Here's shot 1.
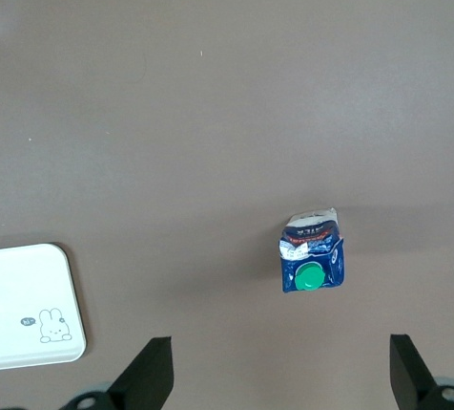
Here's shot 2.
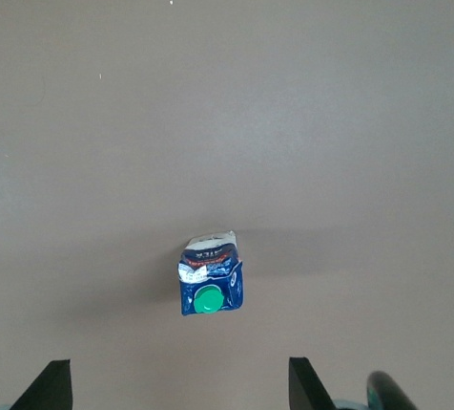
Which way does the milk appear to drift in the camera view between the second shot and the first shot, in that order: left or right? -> Right.
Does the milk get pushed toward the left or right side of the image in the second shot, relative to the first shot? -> Left.
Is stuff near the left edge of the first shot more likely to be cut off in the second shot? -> Yes.
